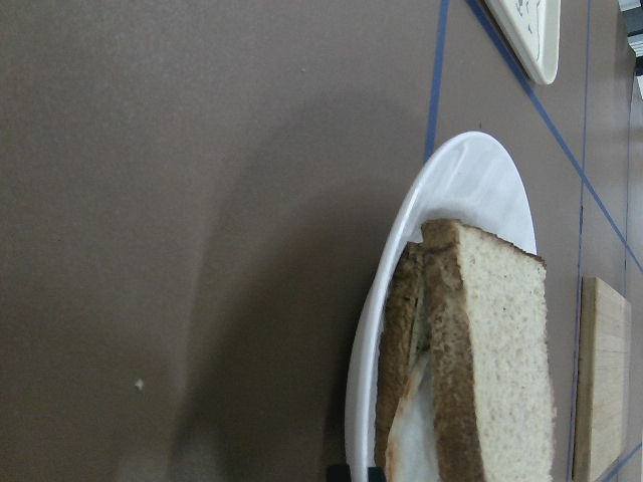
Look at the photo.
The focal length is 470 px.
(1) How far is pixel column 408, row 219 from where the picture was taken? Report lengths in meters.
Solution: 0.158 m.
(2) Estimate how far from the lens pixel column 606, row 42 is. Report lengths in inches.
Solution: 27.7 in.
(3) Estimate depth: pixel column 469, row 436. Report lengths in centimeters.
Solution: 16.8 cm.
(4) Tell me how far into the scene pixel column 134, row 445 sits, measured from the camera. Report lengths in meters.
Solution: 0.125 m.
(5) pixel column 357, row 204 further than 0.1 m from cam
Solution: Yes.
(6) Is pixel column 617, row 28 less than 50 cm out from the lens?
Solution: No.
